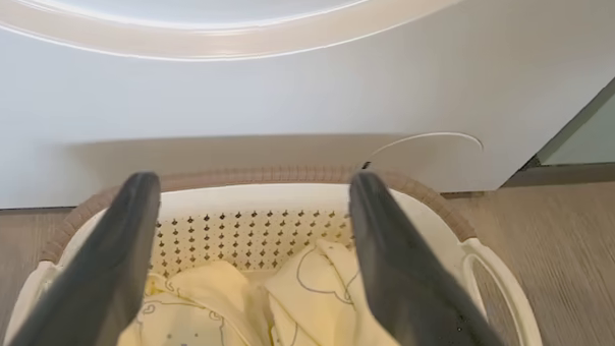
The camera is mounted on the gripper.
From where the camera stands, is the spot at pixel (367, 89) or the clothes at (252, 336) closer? Going with the spot at pixel (367, 89).
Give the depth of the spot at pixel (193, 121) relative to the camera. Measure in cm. Roughly 35.2cm.
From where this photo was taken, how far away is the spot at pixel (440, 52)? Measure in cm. 31.9cm.
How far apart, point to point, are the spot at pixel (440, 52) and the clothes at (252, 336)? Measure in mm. Straight line: 249mm.
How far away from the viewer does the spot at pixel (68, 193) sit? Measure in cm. Around 42.4cm.
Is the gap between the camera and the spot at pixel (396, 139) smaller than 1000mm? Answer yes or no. yes
